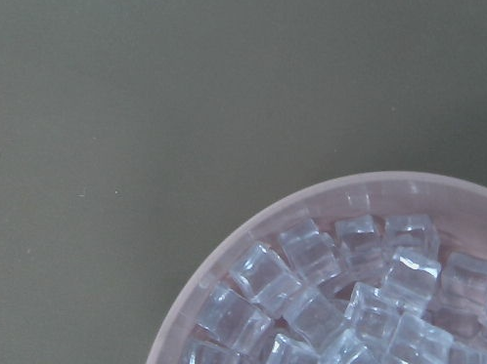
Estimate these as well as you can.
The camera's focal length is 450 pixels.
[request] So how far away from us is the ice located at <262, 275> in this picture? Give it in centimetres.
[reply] 22 cm.
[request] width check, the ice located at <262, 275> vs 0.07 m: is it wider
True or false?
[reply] False.
